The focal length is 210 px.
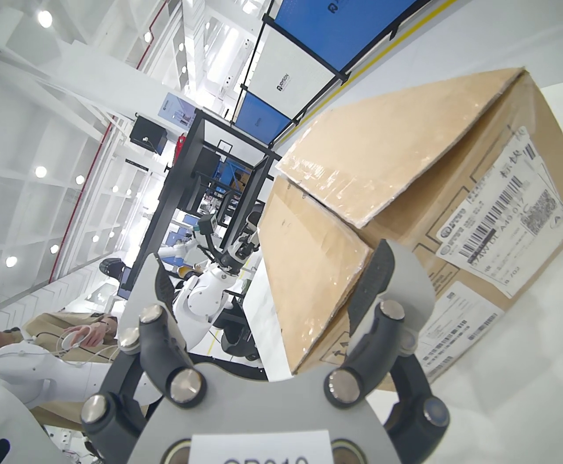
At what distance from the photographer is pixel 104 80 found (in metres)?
3.203

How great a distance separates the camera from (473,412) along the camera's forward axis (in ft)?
0.569

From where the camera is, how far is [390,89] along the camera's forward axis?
1566 millimetres

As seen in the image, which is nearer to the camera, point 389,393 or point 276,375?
point 389,393

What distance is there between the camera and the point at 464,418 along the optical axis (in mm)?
178

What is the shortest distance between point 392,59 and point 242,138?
6.007ft

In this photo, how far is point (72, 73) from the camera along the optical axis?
3031 millimetres

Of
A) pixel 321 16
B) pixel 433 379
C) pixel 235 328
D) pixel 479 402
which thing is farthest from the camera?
pixel 321 16

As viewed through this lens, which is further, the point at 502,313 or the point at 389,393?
the point at 389,393

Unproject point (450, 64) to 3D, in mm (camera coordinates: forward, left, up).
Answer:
(1103, -1047, 1046)

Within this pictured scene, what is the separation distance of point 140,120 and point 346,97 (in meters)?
3.574

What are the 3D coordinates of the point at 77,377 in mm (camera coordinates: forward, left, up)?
(496, 476, -331)

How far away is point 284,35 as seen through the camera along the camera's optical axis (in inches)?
86.77

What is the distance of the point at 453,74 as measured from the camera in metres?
1.067

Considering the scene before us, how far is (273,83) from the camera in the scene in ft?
9.926

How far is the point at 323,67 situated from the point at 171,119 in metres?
2.727

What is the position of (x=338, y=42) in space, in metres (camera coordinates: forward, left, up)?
(2.078, -0.695, 2.109)

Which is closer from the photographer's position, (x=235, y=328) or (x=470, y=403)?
(x=470, y=403)

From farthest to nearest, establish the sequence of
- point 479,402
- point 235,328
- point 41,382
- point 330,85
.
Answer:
point 330,85
point 235,328
point 41,382
point 479,402

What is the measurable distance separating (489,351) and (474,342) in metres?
0.014

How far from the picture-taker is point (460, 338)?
0.625ft

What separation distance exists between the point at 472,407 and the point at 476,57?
1632mm

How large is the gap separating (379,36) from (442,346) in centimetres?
282.3
